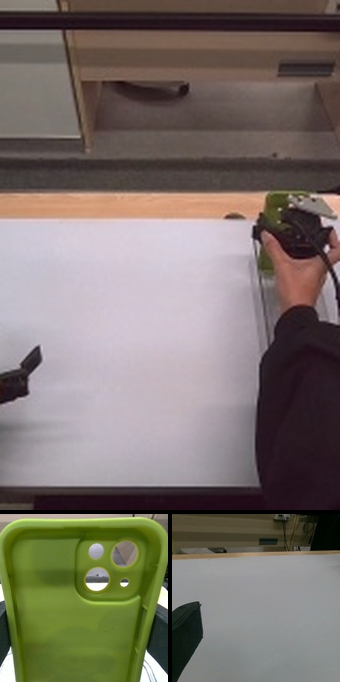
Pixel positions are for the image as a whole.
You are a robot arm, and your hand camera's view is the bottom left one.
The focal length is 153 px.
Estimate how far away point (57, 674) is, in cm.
9.1
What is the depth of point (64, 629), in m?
0.082
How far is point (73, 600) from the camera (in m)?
0.077
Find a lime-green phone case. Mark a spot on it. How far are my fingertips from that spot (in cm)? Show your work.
Where the fingertips would meet: at (73, 606), depth ~ 11.2 cm
Lime-green phone case: at (78, 619), depth ~ 8.0 cm
Ahead = object depth - fingertip depth = 8.0 - 11.2 = -3.2 cm
Right of the fingertips ~ 0.0 cm
Down from the fingertips ~ 0.5 cm
Straight-line distance = sqrt(ahead**2 + right**2 + down**2) = sqrt((-3.2)**2 + 0.0**2 + 0.5**2) = 3.2 cm
